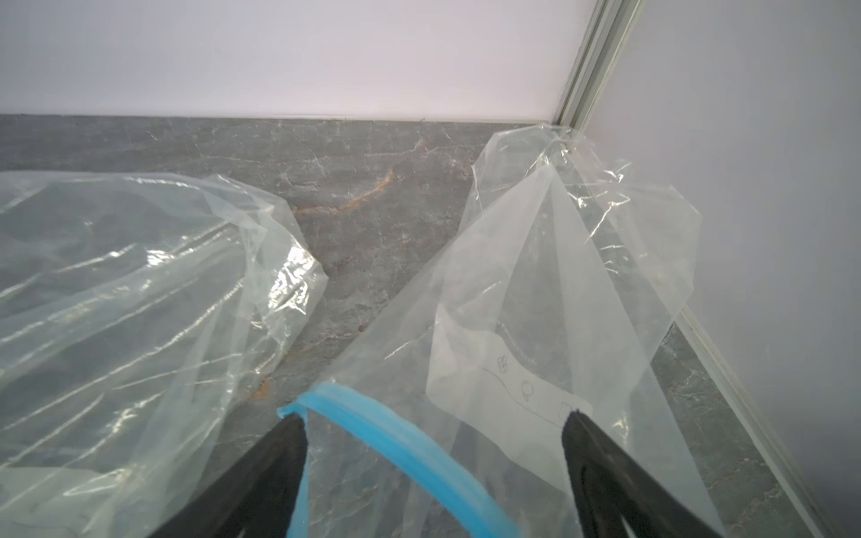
The side-to-side move that centers the gripper on the bag at pixel <521, 333> is 2.5 inches right.
Along where the gripper points, the separation between its tips and the bag at pixel <521, 333> is 4.6 inches.
